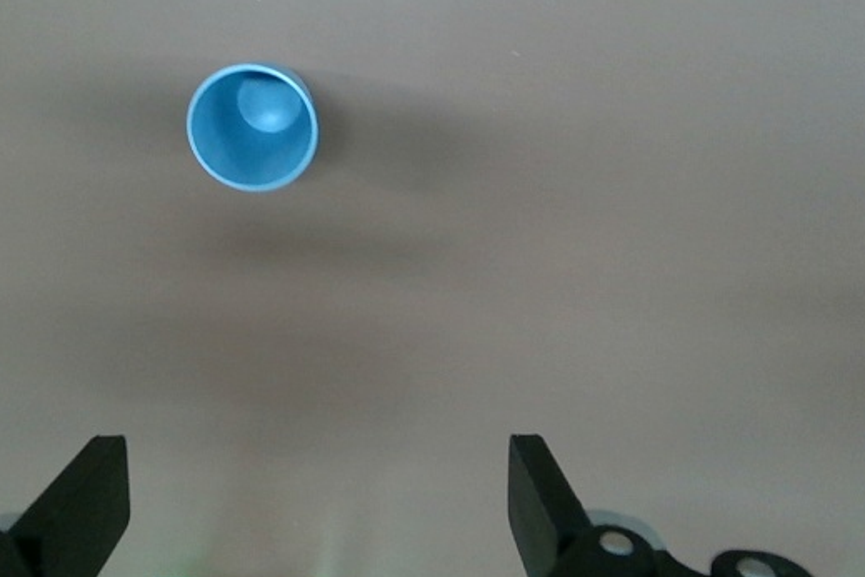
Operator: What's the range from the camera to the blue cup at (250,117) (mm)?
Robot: 498
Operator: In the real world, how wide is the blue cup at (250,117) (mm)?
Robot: 91
